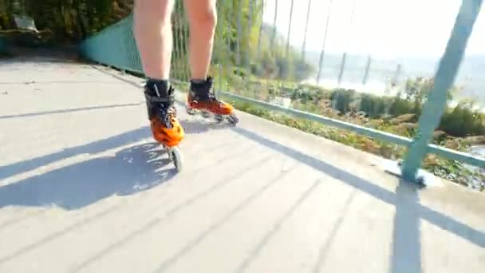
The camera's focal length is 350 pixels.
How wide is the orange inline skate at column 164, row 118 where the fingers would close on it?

Something like 0.1m.

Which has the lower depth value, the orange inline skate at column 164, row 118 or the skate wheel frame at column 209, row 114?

The orange inline skate is the nearer one.

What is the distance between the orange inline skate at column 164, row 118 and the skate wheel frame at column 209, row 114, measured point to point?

Around 0.6m.

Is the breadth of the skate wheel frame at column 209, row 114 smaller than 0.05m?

Yes.

